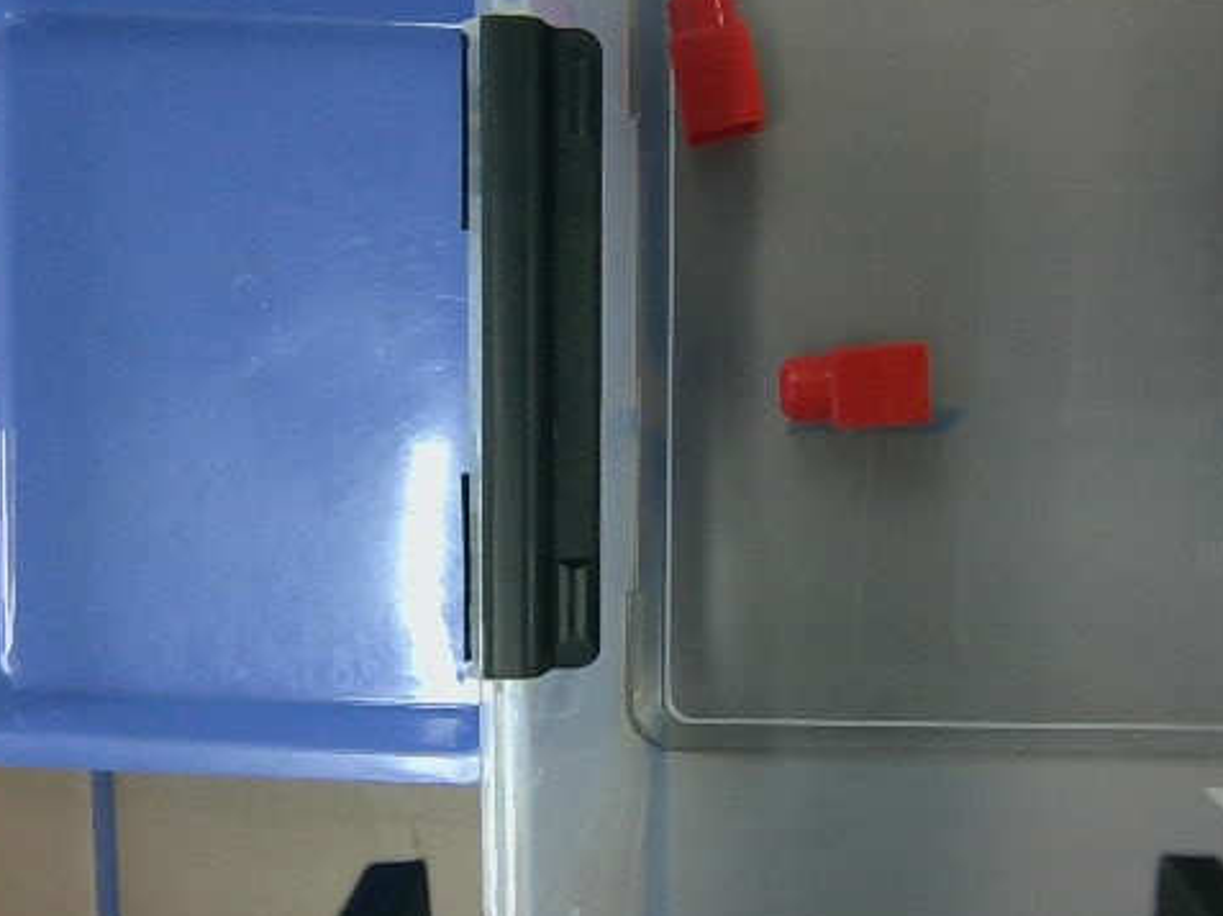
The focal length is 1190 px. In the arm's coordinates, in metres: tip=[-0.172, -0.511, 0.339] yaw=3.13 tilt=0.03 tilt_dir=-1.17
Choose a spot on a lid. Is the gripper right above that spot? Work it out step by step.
Lid: pixel (180, 247)
Going straight down, the gripper lands at: (750, 519)
Gap right in the picture ≈ -0.235 m
Gap up in the picture ≈ 0.115 m
Picture right, in the arm's axes = (cos(yaw), sin(yaw)) = (cos(3.13), sin(3.13)) = (-1.000, 0.012)
Picture up, in the arm's axes = (-sin(yaw), cos(yaw)) = (-0.012, -1.000)
Move = gap right * picture right + gap up * picture up = -0.235 * (-1.000, 0.012) + 0.115 * (-0.012, -1.000) = (0.234, -0.118) m
New position = tip + move = (-0.172, -0.511) + (0.234, -0.118) = (0.062, -0.629) m
Length of the move = sqrt(0.234^2 + (-0.118)^2) = 0.262 m
Lined up (within 0.02 m)? 0.262 >= 0.02, so no
